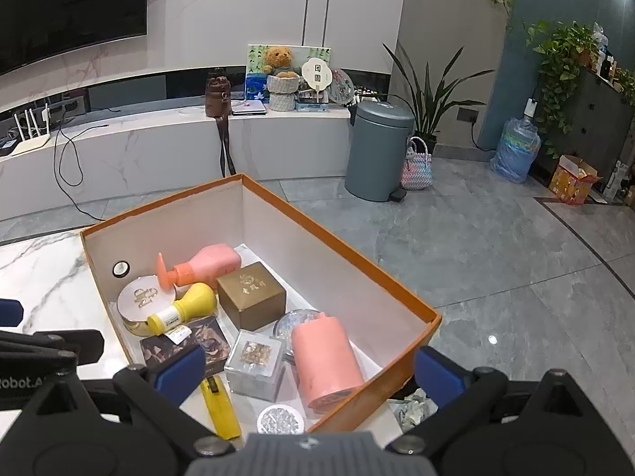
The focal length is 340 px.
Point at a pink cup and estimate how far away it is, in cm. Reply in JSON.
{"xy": [327, 366], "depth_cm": 27.1}
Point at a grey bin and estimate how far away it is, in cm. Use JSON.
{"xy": [382, 126], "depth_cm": 120.7}
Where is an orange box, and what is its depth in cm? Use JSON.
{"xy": [573, 178], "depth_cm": 170.4}
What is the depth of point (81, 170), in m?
1.154
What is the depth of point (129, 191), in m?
1.302
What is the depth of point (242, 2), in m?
1.104
